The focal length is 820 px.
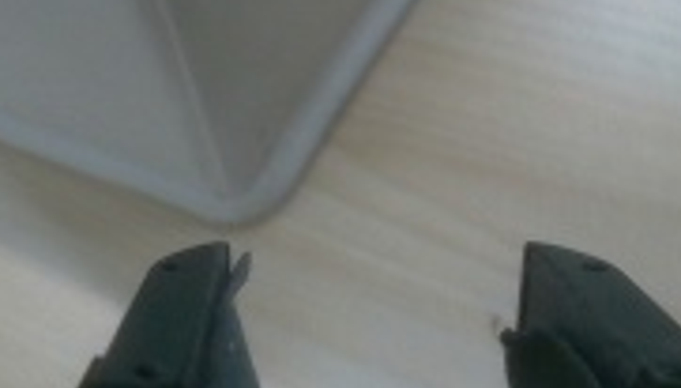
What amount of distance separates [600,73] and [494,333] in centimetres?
7.7

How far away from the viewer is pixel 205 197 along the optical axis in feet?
0.62

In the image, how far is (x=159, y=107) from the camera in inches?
6.62

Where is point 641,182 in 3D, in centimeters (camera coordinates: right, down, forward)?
(6.5, -0.2, 18.2)

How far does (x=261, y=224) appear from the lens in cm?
18.7

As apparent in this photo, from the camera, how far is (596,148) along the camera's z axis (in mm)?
190

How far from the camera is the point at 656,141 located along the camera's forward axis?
18.9 centimetres

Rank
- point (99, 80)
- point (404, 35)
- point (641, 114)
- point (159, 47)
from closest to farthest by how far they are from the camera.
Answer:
1. point (159, 47)
2. point (99, 80)
3. point (641, 114)
4. point (404, 35)

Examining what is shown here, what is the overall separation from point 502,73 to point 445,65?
0.01 meters

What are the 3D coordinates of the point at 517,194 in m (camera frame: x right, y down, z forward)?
(0.039, 0.000, 0.184)

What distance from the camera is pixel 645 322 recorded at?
0.08 m

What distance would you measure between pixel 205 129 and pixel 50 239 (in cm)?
5.4

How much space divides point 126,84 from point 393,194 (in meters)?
0.06

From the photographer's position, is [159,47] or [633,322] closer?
[633,322]

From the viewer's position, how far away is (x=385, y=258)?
0.18 meters

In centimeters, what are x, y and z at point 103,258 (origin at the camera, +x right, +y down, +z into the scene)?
(-5.5, 1.5, 18.7)

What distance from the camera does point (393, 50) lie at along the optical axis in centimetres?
21.8

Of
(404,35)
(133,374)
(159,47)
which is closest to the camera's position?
(133,374)

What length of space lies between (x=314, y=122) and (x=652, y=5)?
0.303ft

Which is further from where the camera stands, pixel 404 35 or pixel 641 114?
pixel 404 35

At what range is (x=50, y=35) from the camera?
0.17 metres
